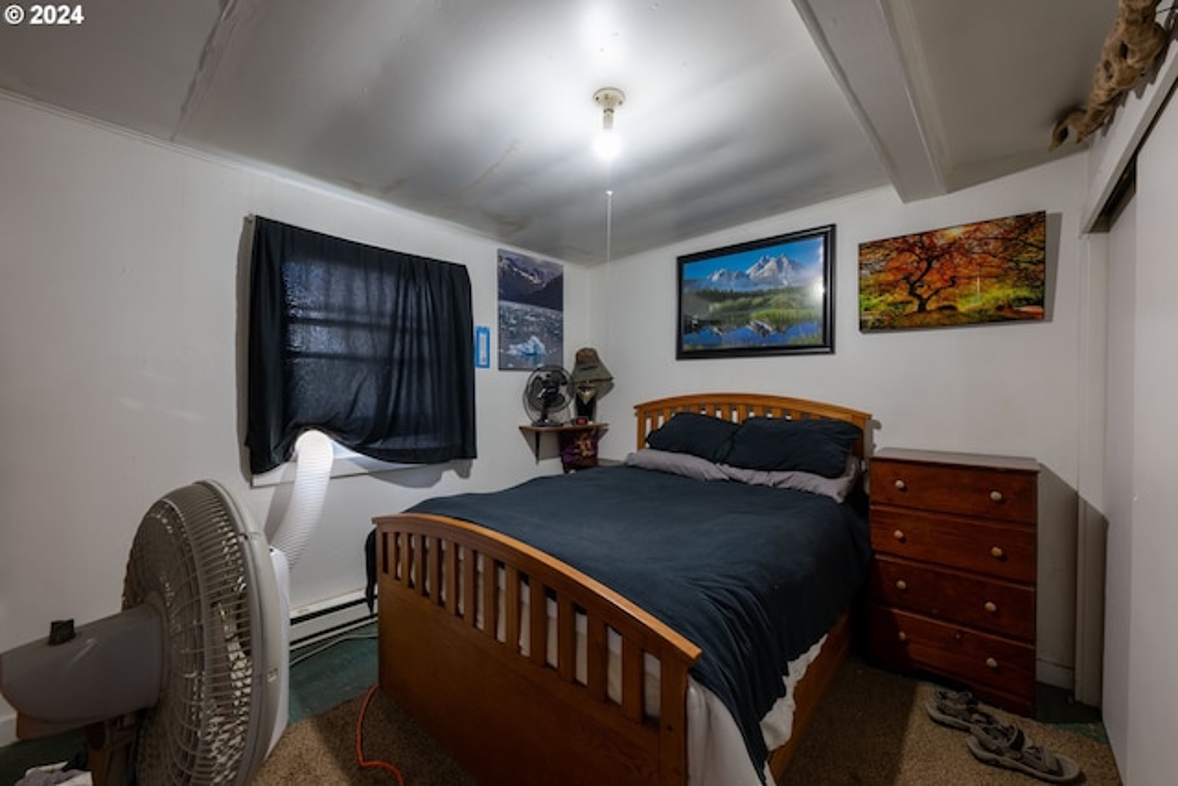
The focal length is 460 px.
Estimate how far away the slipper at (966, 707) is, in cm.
172.9
